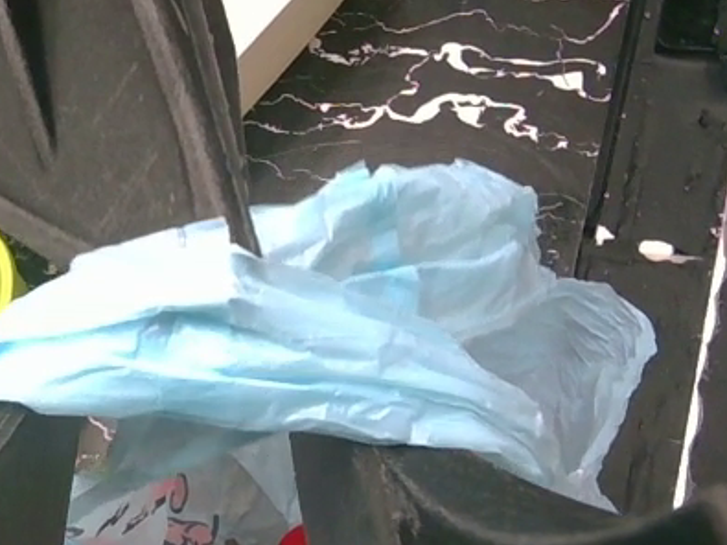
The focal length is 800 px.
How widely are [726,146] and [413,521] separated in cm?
48.0

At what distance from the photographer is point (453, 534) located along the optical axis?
6.3 cm

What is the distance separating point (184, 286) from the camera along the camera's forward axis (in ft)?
0.305

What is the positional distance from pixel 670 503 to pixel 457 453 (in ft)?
1.242

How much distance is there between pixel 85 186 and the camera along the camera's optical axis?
105 mm

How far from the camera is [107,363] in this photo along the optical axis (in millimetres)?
92

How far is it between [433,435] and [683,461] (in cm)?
38.1

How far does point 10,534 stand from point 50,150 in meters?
0.053

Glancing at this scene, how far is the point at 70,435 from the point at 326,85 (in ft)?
1.564

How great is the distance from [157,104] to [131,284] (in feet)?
0.089

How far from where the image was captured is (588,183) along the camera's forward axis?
1.660 ft

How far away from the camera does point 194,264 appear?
94 millimetres

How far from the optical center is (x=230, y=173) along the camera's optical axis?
10.7 centimetres

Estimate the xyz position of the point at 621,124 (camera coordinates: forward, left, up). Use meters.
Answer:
(0.517, -0.150, 0.089)

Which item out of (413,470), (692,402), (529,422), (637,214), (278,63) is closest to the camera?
(413,470)

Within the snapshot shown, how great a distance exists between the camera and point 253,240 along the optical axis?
102 millimetres

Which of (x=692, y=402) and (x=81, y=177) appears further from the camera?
(x=692, y=402)

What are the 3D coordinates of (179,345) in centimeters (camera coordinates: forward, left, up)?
(9.3, 2.2, -0.9)

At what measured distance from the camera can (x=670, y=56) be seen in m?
0.527

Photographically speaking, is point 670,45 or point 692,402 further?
point 670,45

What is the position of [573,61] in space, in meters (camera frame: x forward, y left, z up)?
(0.537, -0.128, 0.133)

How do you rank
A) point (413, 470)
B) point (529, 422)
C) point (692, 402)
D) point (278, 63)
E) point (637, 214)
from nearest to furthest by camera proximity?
point (413, 470) < point (529, 422) < point (692, 402) < point (637, 214) < point (278, 63)

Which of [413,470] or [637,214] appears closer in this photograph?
[413,470]
